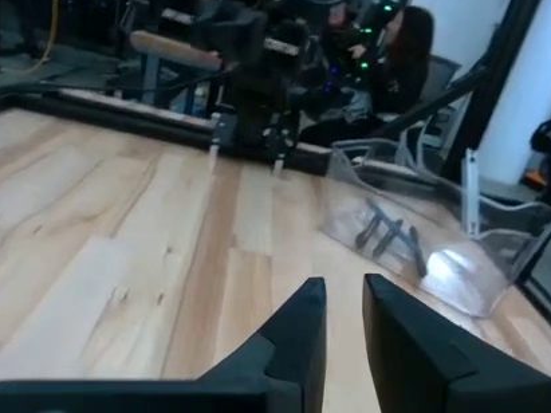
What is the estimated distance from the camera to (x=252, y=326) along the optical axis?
356 millimetres

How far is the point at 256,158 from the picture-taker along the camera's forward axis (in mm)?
735

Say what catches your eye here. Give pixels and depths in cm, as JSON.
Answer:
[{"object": "pens", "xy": [390, 233], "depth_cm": 50.6}]

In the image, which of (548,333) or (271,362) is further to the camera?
(548,333)

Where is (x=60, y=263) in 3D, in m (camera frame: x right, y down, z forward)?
(-0.180, 0.048, 0.373)

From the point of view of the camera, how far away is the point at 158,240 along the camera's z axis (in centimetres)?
44.3

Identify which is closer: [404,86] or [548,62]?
[404,86]

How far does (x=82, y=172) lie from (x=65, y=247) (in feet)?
0.574

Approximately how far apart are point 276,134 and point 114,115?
10.47 inches

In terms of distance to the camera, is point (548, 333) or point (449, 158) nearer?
point (548, 333)

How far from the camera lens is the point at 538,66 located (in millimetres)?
4121

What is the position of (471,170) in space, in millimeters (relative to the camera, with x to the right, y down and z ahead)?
(335, -61, 724)

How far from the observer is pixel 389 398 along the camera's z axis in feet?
0.267

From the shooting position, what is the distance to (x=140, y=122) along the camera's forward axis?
2.367 feet

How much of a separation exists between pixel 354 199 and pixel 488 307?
19.4cm

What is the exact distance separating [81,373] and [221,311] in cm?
11.8

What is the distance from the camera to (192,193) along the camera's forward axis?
1.847 feet

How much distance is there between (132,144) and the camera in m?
0.674
